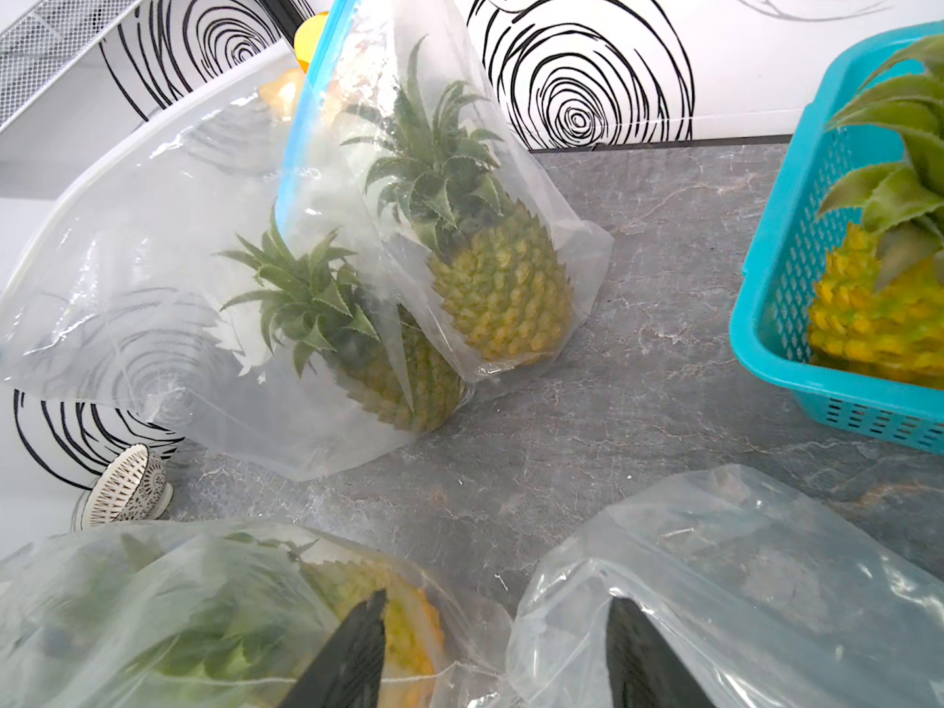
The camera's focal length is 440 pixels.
In image terms, which way, left or right, should the gripper shift to go from the blue zip strip at (307,121) over to the pineapple at (500,275)?
Answer:
right
In a copy of this image mirrored left-to-right, is the blue zip strip at (307,121) to the left or right of the pineapple at (500,275)?
Answer:
right
